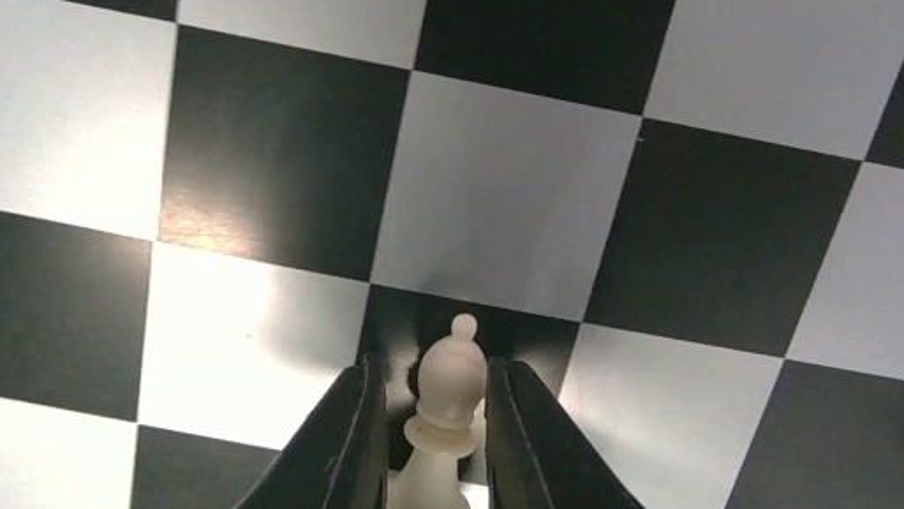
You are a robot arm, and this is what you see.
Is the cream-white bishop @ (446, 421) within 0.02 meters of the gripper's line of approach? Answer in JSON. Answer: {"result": true}
